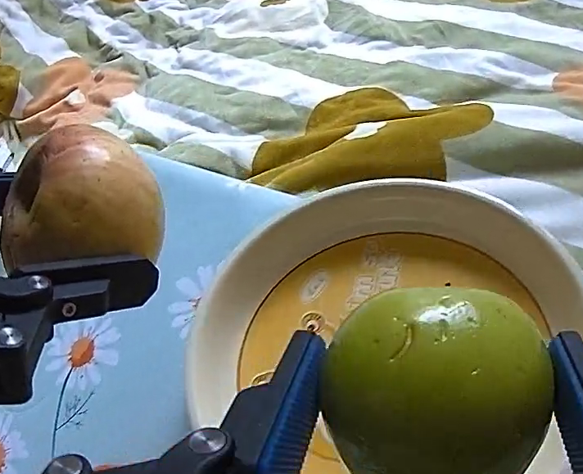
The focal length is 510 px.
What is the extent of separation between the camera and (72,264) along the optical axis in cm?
14.7

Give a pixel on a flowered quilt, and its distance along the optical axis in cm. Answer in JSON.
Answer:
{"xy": [514, 51], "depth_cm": 68.6}

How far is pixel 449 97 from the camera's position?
25.88 inches

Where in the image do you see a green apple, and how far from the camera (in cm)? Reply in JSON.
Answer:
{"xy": [440, 398], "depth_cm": 9.1}

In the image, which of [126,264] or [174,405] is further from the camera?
[174,405]

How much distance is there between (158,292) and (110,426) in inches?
3.60

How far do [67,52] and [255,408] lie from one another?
1065 millimetres

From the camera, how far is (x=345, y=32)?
0.820 m

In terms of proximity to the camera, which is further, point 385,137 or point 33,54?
point 33,54

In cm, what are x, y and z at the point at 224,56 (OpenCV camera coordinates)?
(-13.2, -31.6, 85.7)

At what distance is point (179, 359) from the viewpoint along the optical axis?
28.4cm

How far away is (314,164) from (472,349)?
0.522 m

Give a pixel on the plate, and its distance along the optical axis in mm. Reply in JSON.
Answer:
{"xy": [234, 303], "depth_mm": 270}

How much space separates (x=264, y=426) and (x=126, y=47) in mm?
1037

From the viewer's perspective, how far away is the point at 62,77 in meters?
0.910

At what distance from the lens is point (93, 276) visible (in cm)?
15.0

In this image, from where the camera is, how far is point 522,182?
0.524 metres

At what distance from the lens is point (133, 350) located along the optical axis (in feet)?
0.969

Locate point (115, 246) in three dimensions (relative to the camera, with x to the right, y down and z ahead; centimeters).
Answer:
(-6.0, 0.4, 16.3)

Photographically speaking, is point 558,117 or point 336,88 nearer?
point 558,117
